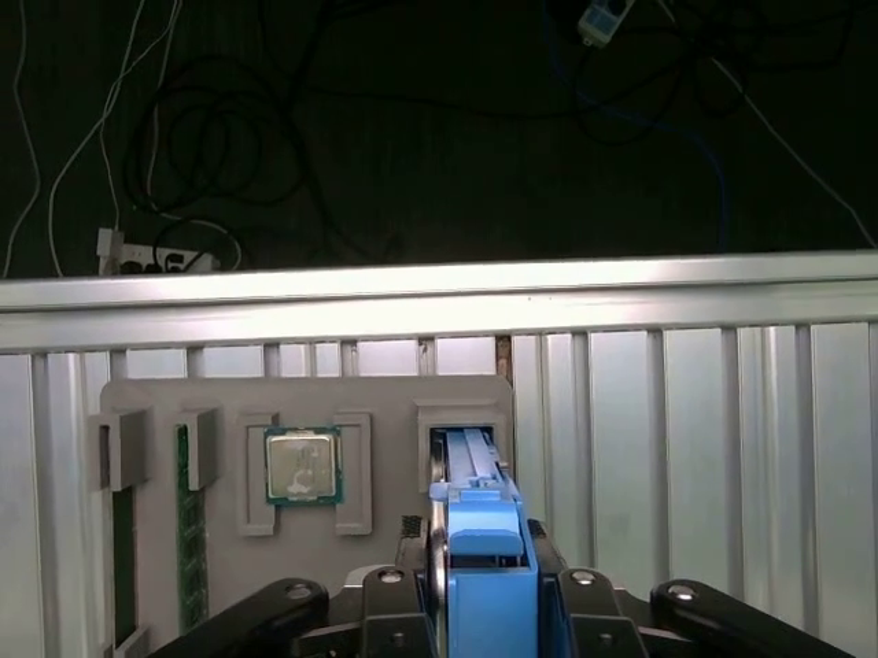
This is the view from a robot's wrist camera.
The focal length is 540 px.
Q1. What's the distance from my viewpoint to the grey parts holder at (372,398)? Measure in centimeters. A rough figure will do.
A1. Roughly 27cm.

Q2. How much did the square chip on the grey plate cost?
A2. I can't tell the chip's price from a photo.

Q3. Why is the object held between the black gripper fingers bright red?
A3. It's actually blue, not red.

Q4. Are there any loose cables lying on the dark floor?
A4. Yes, several cables.

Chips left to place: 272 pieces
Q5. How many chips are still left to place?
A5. There are 272 pieces left to place.

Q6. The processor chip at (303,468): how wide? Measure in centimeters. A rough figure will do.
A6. Close to 4cm.

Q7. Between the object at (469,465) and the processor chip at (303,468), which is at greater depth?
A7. I think the processor chip.

